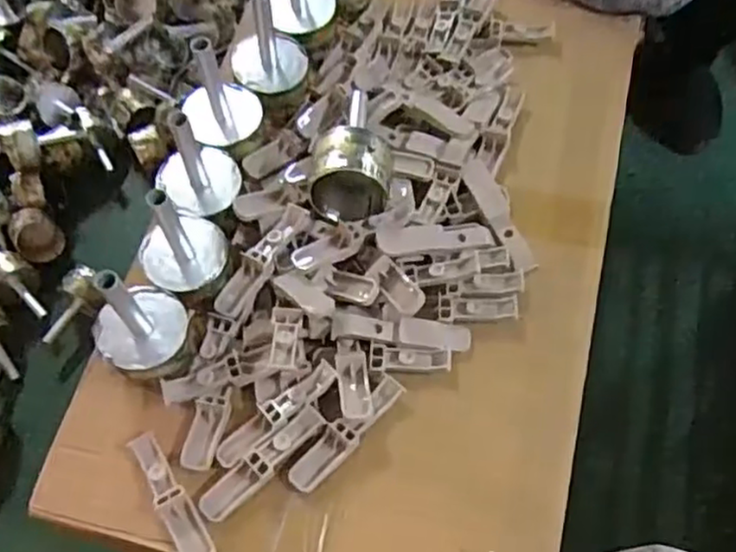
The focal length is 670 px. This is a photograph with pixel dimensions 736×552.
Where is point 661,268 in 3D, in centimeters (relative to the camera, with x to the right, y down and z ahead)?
(39.0, -0.6, 88.9)

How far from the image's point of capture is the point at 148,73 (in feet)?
3.509

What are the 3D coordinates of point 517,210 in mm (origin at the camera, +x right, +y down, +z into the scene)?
(121, -49, 551)

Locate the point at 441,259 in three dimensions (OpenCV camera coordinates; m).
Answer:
(0.056, -0.010, 0.512)

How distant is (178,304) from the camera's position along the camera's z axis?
0.482 metres

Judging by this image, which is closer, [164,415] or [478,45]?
[164,415]

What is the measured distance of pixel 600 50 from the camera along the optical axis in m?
0.623

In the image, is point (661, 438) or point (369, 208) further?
point (661, 438)

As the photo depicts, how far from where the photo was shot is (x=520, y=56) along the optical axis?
2.054ft

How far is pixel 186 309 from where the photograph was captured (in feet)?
1.586

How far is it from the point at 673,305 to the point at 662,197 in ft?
0.538

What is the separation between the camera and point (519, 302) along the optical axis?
497 millimetres

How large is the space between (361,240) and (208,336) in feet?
0.432

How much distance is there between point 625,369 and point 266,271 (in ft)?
1.738

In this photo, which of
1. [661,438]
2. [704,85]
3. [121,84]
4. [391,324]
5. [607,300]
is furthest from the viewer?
[121,84]

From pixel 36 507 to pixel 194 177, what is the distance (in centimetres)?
25.8

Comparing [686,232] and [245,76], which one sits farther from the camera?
[686,232]

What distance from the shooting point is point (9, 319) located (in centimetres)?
92.7

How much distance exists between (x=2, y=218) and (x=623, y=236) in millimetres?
847

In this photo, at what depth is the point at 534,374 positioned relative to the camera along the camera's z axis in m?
0.467

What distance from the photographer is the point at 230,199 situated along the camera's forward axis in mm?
527

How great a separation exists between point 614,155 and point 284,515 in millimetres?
391

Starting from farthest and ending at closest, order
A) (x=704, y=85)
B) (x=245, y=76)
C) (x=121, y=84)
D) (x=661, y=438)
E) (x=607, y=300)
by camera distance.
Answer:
(x=121, y=84) > (x=704, y=85) > (x=607, y=300) > (x=661, y=438) > (x=245, y=76)
